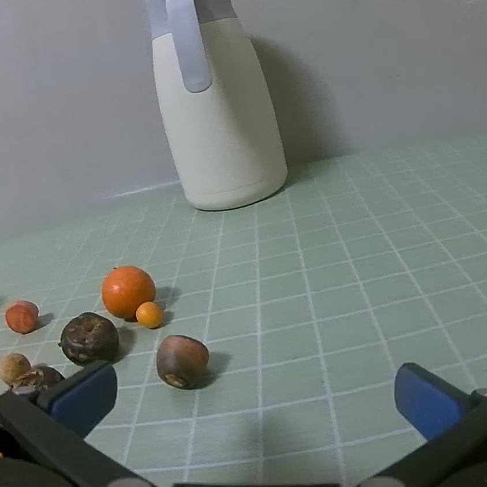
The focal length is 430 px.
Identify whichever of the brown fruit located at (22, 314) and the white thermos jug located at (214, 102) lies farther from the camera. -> white thermos jug
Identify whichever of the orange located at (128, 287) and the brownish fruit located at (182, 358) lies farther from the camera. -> orange
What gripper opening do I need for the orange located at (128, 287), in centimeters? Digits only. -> 4.2
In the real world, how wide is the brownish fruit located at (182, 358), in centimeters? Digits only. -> 2.9
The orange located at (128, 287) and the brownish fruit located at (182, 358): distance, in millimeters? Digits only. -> 101
